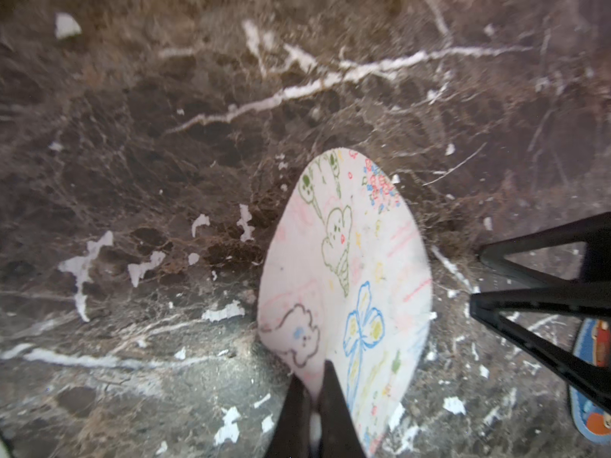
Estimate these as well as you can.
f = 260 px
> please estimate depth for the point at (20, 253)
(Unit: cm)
12.5 centimeters from the camera.
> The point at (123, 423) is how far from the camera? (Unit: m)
I'd say 0.144 meters.
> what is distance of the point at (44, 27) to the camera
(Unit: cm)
It's 12.0 centimeters away.
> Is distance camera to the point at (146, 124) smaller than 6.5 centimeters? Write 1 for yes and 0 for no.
0
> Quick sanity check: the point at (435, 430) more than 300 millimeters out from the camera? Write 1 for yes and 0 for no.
0
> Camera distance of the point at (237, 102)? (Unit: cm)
14.5 centimeters or so.
